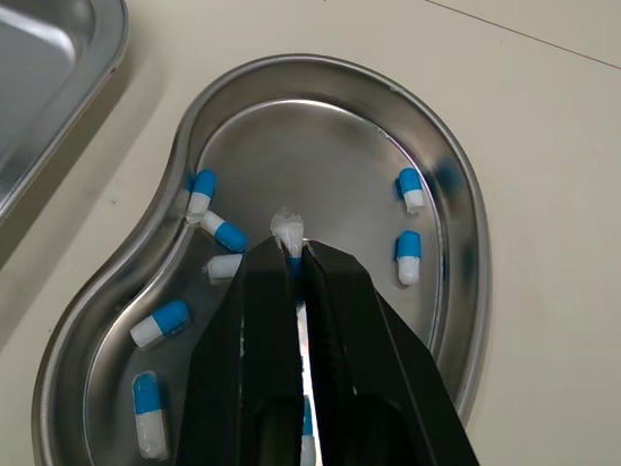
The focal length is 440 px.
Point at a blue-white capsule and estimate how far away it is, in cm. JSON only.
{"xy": [146, 391], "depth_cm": 13.6}
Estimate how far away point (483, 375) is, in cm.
15.4
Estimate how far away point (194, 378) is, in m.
0.06
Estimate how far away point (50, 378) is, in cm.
12.1
